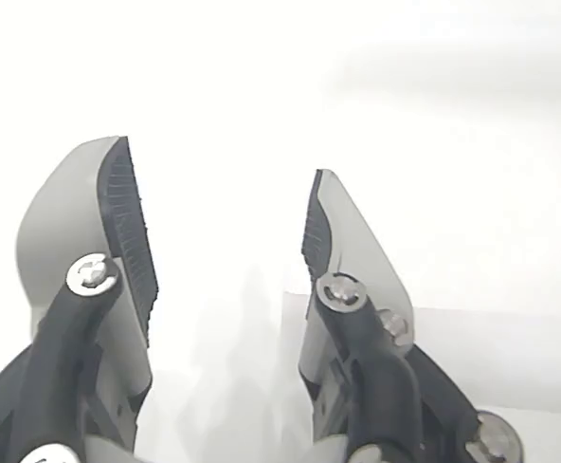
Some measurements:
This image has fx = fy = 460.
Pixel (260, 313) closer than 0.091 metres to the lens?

No

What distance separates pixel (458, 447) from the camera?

Approx. 0.076 metres

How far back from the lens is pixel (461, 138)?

Approx. 0.219 metres

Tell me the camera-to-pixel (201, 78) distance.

Approx. 0.233 metres

